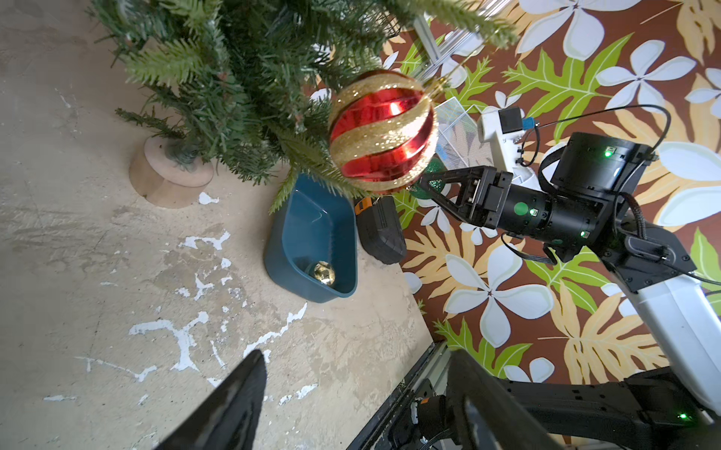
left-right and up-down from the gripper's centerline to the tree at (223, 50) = left by 3.4 inches, then up by 4.2 inches
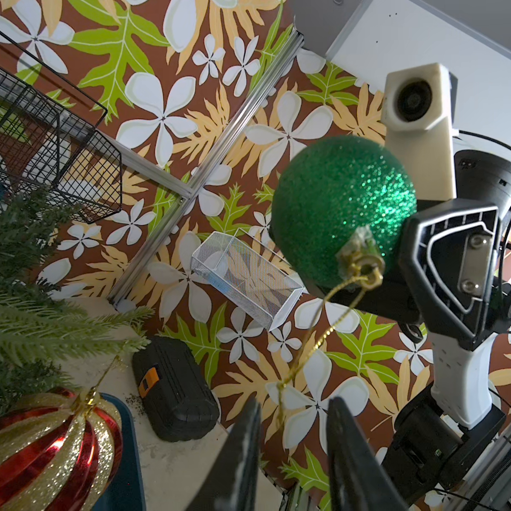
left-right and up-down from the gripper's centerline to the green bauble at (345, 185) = right by 0.7 inches, then up by 2.5 inches
